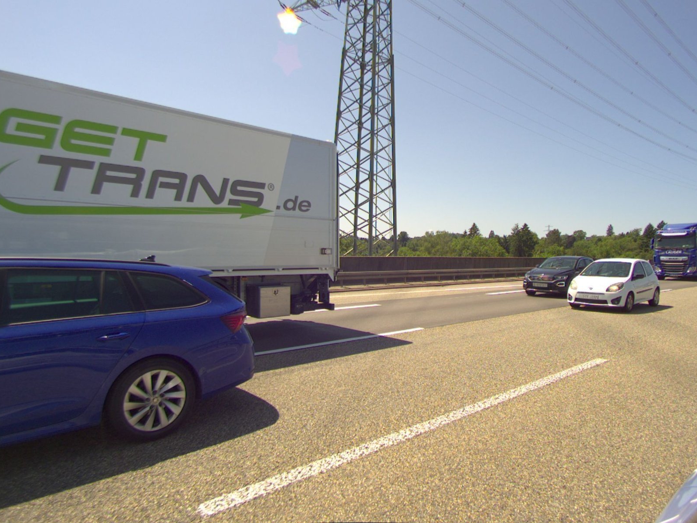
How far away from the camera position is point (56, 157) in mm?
5714

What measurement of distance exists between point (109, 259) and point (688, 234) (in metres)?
34.9

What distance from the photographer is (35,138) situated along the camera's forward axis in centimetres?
557

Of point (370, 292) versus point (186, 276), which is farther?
point (370, 292)

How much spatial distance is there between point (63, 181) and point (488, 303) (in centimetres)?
1147

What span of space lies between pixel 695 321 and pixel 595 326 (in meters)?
2.76

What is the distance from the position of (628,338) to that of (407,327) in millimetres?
4145

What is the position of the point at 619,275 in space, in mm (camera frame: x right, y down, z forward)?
(7704, 389, 12052)

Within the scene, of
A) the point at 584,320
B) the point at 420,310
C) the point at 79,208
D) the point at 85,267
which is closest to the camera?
the point at 85,267

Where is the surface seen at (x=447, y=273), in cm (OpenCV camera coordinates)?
(534, 59, 2314)

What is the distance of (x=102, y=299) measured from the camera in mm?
3526

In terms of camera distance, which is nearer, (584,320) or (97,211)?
(97,211)

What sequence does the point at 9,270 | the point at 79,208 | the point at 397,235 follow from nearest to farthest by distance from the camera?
1. the point at 9,270
2. the point at 79,208
3. the point at 397,235

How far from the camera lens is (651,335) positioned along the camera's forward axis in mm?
8145

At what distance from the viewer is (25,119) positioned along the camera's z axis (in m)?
5.59

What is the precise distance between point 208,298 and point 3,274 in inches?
58.4

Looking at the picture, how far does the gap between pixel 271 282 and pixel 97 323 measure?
4924 millimetres

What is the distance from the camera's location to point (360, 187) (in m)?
56.4

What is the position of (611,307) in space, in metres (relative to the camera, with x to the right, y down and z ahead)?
(7.76, 1.30, 12.52)

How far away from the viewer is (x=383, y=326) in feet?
30.6

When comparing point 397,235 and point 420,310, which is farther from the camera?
point 397,235

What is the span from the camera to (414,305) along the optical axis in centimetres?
1330

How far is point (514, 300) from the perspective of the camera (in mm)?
14549
